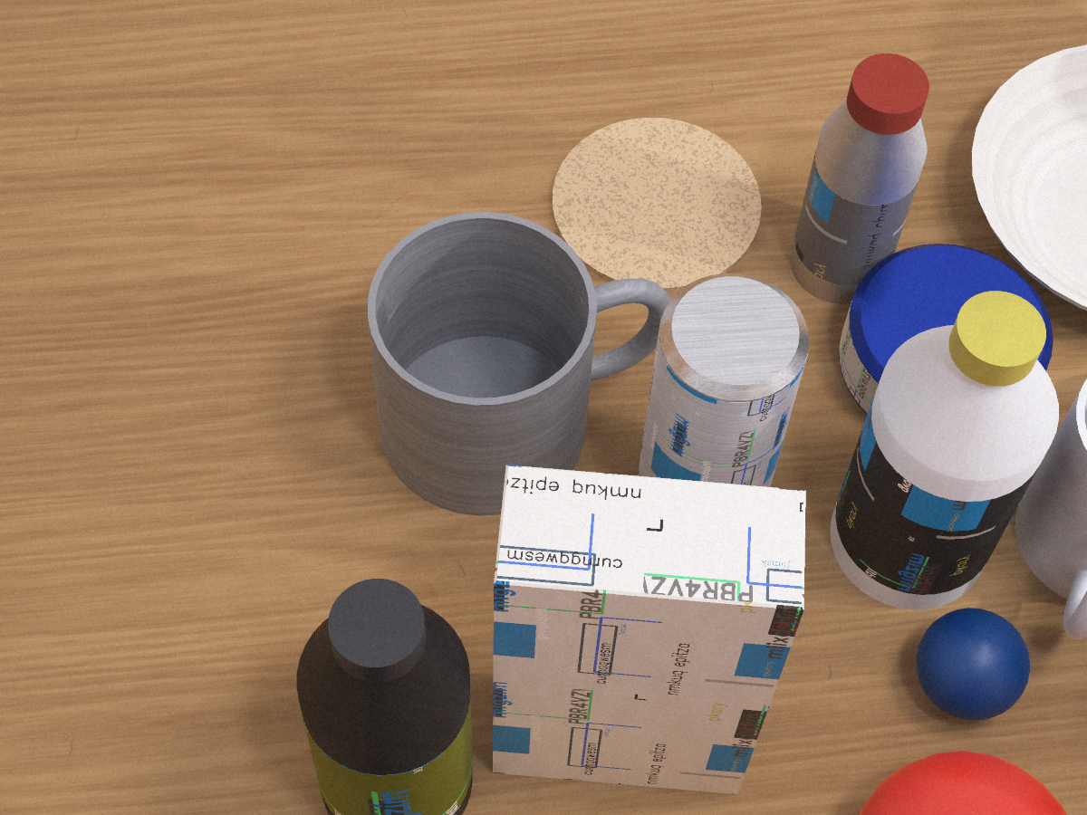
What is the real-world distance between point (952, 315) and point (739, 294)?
6.04 inches

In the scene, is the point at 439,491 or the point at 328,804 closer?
the point at 328,804

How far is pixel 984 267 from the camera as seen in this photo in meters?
0.798

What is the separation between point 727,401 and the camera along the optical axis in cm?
65.4

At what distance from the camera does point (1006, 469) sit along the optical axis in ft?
2.162

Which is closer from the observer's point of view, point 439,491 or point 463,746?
point 463,746

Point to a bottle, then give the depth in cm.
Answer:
[861,178], 75.3 cm

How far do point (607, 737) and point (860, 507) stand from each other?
0.443 feet

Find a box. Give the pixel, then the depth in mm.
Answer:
(640, 625), 585 mm

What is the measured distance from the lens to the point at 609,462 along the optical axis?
2.582 feet

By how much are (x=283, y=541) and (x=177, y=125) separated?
0.221m

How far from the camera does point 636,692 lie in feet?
2.081

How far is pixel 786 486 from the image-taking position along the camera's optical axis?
0.783 meters

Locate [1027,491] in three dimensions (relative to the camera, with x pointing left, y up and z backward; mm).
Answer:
(-196, -34, -765)

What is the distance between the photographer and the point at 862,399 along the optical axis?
793mm

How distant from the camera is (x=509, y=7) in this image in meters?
0.908

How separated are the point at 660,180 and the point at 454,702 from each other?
1.052 feet

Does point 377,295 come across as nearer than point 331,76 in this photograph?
Yes

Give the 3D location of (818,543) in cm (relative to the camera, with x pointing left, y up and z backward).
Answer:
(-11.2, -5.6, -77.1)
